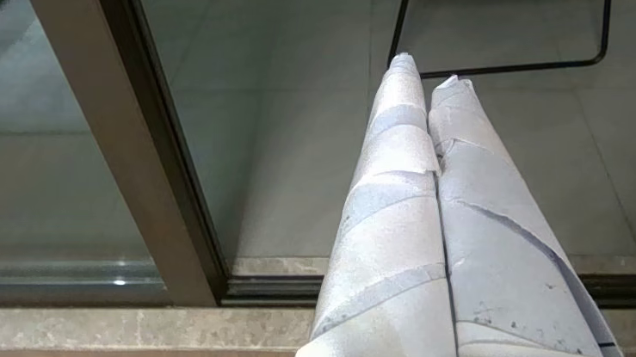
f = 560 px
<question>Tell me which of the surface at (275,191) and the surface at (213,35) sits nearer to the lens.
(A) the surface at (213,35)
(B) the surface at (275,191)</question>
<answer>(B)</answer>
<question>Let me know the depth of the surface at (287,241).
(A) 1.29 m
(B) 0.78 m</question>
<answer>(A)</answer>
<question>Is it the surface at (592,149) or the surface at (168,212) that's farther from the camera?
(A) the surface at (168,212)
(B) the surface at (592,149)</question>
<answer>(B)</answer>
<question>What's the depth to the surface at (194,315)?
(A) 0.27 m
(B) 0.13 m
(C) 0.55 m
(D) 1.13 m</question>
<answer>(D)</answer>
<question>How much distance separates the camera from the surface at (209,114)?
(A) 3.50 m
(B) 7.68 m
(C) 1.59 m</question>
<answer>(C)</answer>
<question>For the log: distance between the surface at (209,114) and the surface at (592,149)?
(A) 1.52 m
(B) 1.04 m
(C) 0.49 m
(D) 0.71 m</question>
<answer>(B)</answer>
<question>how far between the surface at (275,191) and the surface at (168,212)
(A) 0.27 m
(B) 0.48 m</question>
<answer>(B)</answer>
